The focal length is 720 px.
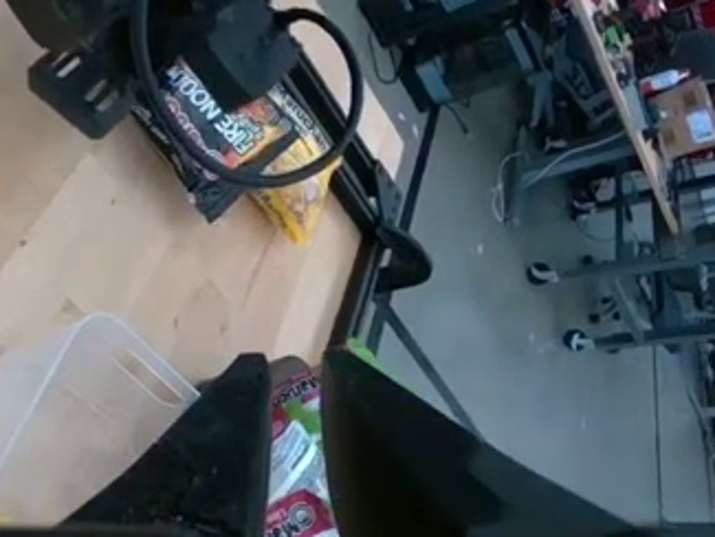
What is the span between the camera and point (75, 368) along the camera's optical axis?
16.91 inches

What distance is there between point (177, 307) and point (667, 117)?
3370mm

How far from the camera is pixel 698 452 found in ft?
19.67

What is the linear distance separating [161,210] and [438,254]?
2473 mm

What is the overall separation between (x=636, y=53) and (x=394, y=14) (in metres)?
1.20

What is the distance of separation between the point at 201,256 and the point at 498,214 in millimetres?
3162

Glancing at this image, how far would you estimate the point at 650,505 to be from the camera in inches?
190.40

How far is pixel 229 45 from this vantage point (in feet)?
1.28

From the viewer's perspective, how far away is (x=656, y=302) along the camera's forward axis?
429.0cm

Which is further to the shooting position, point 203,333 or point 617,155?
point 617,155

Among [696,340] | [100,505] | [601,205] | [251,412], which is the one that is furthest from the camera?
[601,205]

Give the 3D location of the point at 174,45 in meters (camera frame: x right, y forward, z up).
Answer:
(-0.103, 0.390, 0.127)

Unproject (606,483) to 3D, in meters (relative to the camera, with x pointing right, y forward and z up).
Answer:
(1.316, 4.187, -1.166)

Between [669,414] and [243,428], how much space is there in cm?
613.0

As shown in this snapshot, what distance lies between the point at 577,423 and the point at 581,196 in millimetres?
1389

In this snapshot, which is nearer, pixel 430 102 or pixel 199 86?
pixel 199 86

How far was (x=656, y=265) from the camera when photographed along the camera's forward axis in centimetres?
364.5

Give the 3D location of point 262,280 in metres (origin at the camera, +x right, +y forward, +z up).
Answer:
(-0.084, 0.614, -0.011)

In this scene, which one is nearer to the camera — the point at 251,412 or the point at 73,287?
the point at 251,412

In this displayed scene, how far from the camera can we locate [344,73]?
80.1 centimetres

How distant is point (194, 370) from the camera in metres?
0.52

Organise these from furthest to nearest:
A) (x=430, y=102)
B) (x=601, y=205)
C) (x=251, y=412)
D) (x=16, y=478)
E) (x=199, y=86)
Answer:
(x=601, y=205), (x=430, y=102), (x=199, y=86), (x=16, y=478), (x=251, y=412)

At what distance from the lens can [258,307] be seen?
60.1 centimetres
